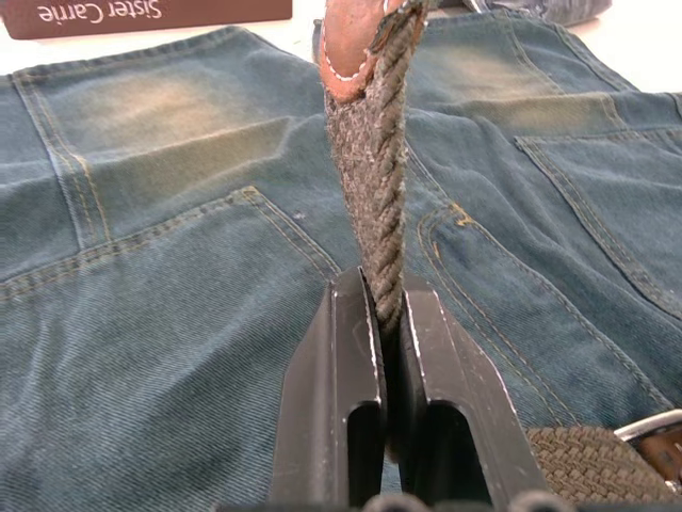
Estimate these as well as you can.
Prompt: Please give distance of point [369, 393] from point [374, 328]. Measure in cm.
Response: 1.3

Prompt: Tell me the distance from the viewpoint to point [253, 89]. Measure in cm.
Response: 30.4

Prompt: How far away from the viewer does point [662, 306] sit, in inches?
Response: 7.5

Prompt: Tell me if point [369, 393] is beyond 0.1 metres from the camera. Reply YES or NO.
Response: NO.

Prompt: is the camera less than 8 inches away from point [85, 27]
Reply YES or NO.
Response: NO.

